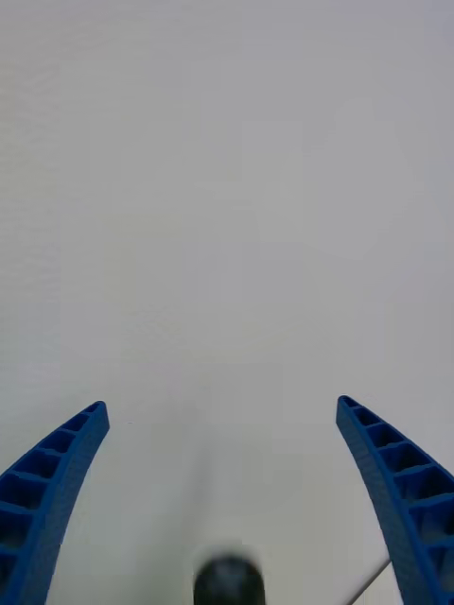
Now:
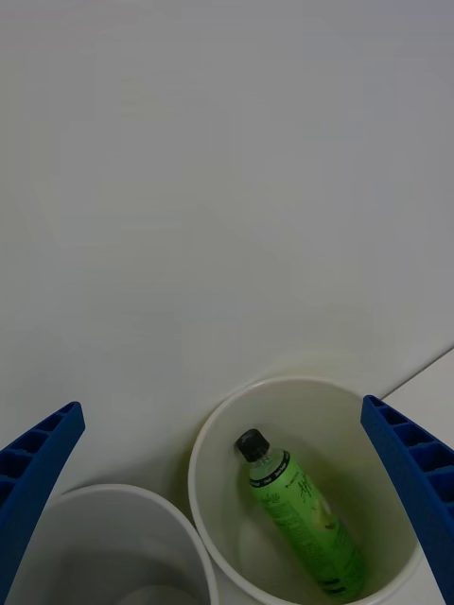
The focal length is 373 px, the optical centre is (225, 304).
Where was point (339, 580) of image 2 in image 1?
out of view
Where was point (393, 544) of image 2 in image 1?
out of view
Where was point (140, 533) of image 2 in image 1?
out of view
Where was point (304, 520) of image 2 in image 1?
out of view
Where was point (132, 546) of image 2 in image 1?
out of view
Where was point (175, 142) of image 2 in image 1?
out of view
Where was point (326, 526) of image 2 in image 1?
out of view
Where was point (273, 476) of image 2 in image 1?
out of view
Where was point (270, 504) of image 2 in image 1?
out of view
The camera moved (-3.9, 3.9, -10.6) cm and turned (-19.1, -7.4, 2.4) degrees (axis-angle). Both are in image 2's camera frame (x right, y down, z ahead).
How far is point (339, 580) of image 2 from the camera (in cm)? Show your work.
In image 1: out of view, so can't triangulate
Depth ≈ 37.3 cm
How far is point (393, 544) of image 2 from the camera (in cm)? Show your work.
In image 1: out of view, so can't triangulate
Depth ≈ 35.7 cm
